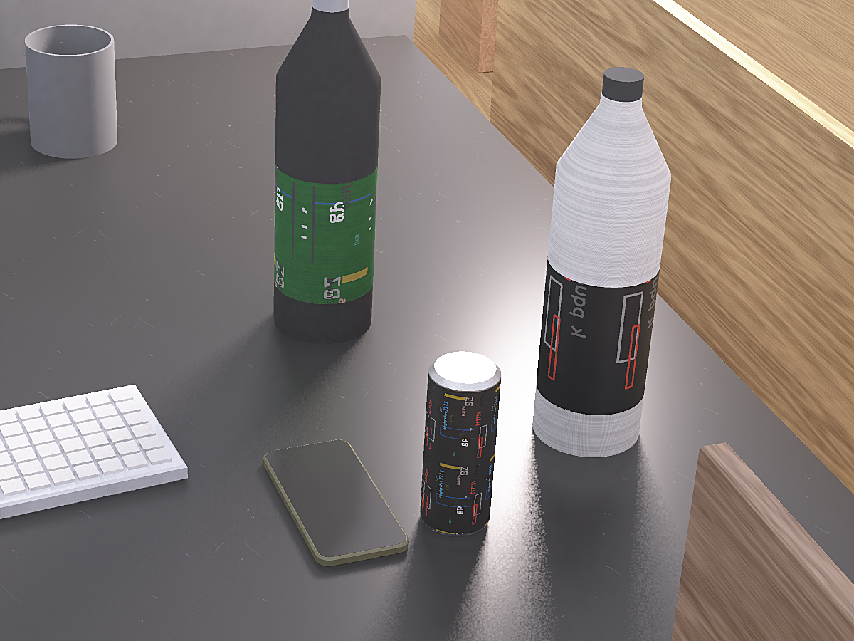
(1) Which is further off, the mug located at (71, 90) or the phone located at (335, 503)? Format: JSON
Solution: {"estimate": "mug"}
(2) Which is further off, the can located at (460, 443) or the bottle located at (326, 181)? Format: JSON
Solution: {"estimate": "bottle"}
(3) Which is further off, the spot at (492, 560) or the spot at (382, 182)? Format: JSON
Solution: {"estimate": "spot at (382, 182)"}
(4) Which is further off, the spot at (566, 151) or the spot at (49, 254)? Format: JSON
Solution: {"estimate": "spot at (49, 254)"}
